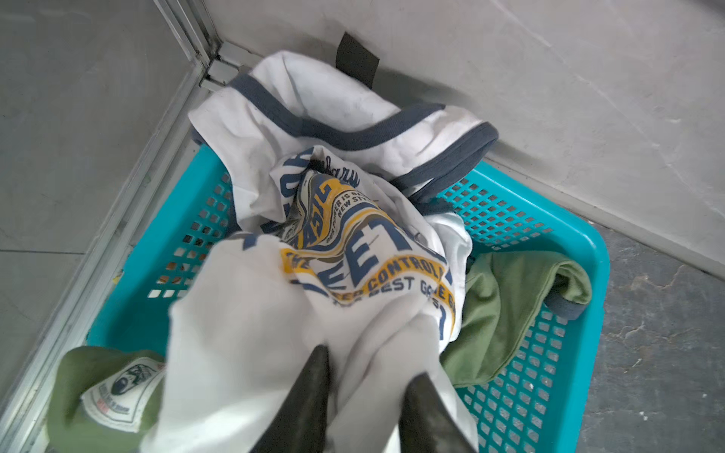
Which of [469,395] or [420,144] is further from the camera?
[469,395]

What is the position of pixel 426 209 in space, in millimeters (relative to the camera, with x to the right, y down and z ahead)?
(61, -8, 238)

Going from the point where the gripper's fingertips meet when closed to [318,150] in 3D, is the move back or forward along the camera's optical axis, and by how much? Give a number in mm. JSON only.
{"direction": "forward", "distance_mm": 104}

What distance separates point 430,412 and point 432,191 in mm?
182

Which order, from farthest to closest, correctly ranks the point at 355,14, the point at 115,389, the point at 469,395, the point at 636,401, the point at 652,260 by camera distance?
the point at 652,260
the point at 636,401
the point at 469,395
the point at 355,14
the point at 115,389

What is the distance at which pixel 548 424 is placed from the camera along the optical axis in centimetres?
20.7

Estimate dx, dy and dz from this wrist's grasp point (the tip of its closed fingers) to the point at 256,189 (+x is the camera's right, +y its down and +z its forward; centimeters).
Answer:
(-8.4, -7.3, 11.1)

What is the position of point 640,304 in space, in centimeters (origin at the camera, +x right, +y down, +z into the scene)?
(39.6, 11.5, 35.9)

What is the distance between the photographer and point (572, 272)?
217 millimetres

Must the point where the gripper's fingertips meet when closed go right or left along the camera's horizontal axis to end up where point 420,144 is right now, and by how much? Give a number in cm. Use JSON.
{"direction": "right", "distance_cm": 4.9}

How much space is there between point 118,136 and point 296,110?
0.225 meters

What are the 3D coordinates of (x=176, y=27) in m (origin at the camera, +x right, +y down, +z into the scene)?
(-0.219, -0.211, 0.300)

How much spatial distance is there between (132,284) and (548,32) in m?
0.365

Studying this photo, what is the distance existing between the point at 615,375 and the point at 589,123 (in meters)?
0.313

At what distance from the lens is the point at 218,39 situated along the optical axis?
339 millimetres

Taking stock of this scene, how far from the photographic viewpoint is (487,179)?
224 millimetres

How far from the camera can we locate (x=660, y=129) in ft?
0.796

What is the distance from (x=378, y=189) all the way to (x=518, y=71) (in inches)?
6.92

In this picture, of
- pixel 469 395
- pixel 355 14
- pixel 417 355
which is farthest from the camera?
pixel 469 395

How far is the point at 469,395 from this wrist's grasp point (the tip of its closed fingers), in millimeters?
255

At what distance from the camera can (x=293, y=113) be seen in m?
0.223

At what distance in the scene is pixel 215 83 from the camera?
33.3cm

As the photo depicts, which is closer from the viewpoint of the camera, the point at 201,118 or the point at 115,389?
the point at 115,389

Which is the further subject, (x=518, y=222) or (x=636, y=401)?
(x=636, y=401)

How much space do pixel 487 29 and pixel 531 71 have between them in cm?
5.9

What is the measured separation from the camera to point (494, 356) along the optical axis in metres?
0.244

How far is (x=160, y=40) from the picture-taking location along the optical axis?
29.2 centimetres
